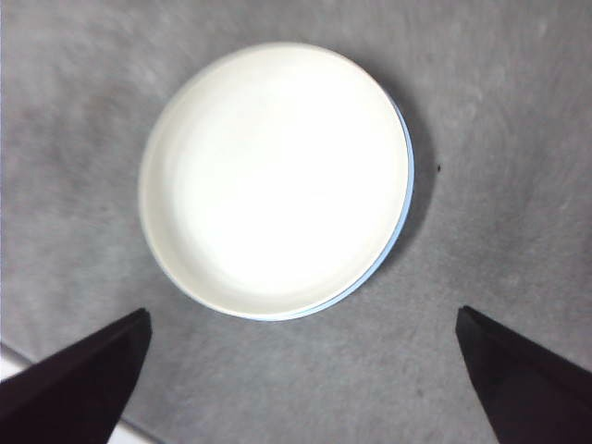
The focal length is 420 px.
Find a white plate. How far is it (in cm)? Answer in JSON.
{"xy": [276, 171], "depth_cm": 32.6}
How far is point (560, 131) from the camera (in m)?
0.267
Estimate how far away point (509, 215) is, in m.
0.268
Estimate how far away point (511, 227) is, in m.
0.266
